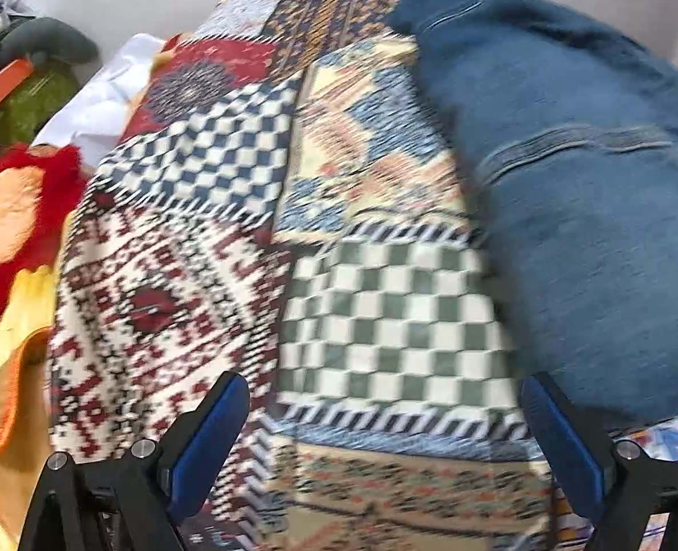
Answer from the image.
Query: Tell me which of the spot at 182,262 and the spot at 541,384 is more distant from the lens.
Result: The spot at 182,262.
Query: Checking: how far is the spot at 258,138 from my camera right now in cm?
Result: 27.7cm.
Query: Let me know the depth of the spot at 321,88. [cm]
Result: 28.3cm.
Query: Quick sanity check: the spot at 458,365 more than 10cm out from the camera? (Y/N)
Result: Y.
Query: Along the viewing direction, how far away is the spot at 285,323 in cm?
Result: 21.9cm.
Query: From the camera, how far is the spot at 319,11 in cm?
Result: 40.0cm.
